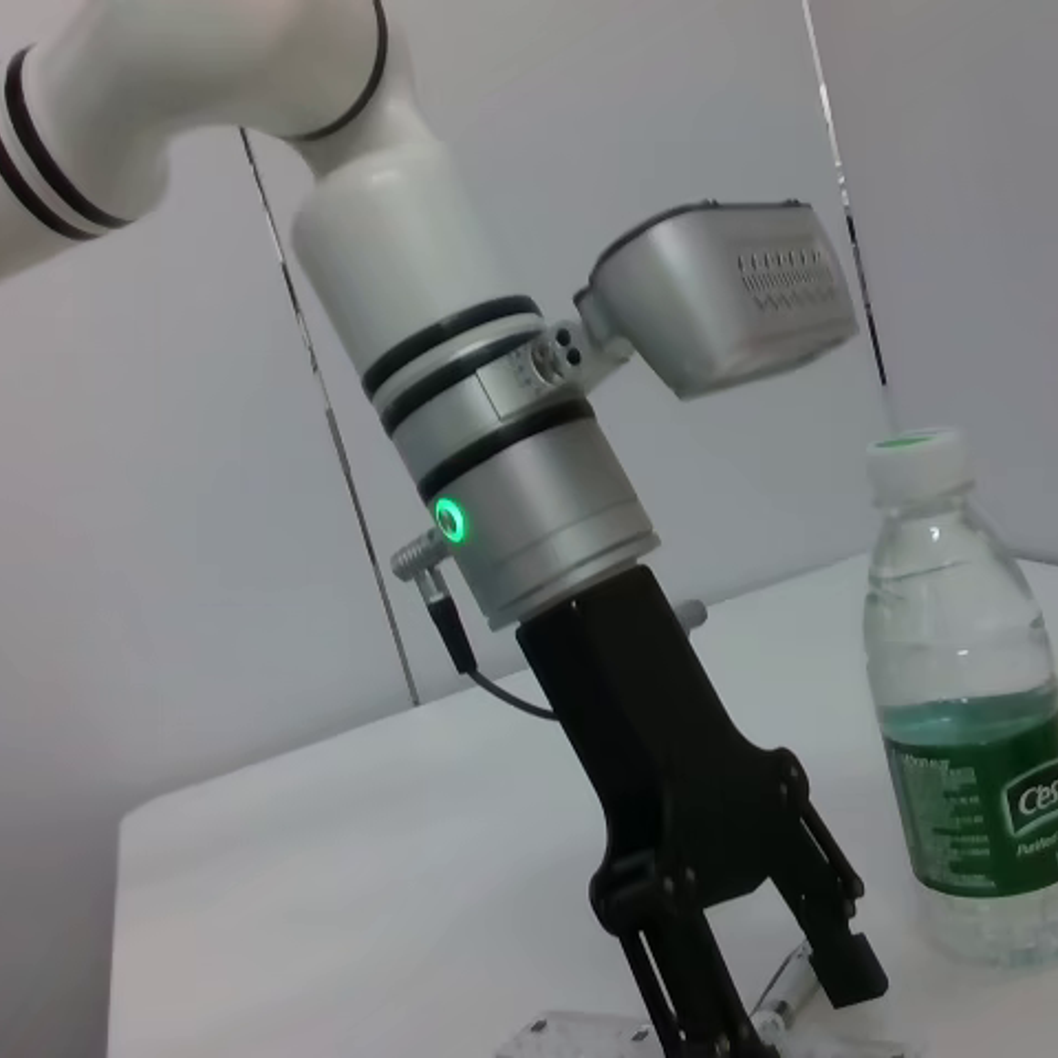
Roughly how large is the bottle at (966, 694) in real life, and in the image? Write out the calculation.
True span ≈ 17.9 cm
Edges: (909, 435), (1026, 965)
Apparent span = √((1026 - 909)² + (965 - 435)²) = 543 px
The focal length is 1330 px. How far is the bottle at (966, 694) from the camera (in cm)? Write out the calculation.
Distance from the camera = focal length · true span / apparent span = 1330 · 17.9 / 543 = 43.8 cm
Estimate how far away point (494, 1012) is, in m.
0.498
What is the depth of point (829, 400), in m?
0.993
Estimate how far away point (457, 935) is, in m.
0.568
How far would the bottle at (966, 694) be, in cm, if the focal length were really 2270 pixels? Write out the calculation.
Distance from the camera = focal length · true span / apparent span = 2270 · 17.9 / 543 = 74.8 cm
